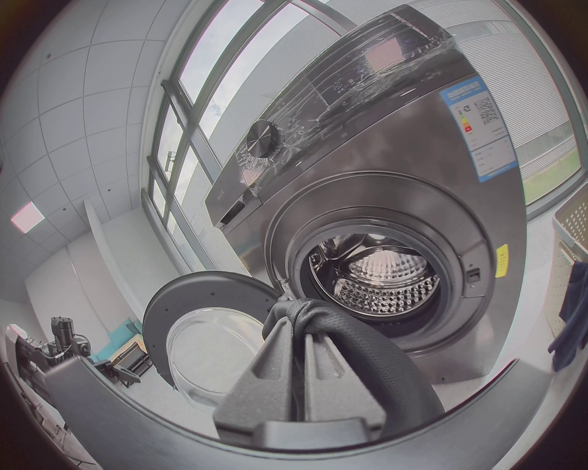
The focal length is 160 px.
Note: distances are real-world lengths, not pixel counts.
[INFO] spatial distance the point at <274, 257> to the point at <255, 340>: 20.2 centimetres
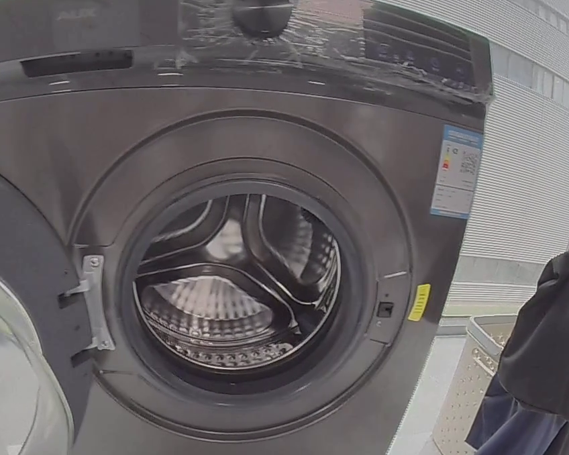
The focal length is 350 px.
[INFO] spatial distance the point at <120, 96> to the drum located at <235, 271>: 45.3 centimetres
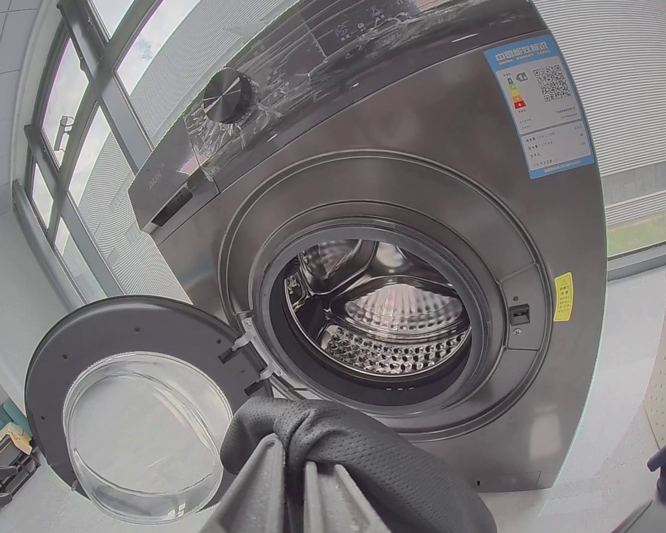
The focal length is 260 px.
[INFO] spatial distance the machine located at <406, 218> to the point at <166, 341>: 36.7 centimetres
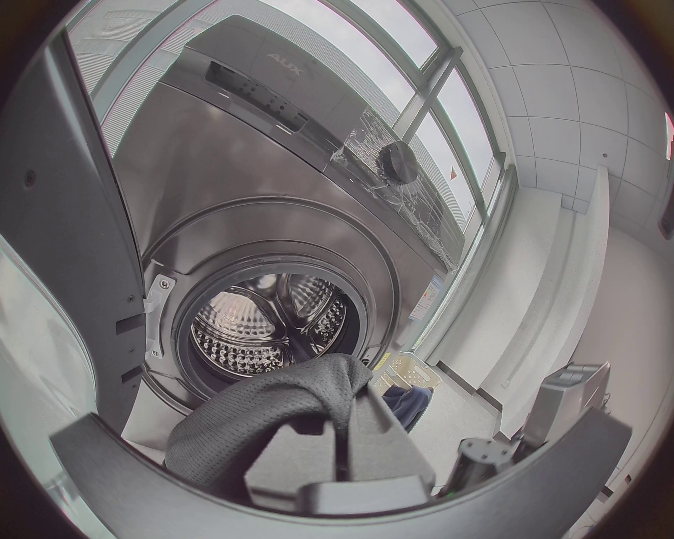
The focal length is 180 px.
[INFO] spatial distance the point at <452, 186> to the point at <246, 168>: 185.5 centimetres
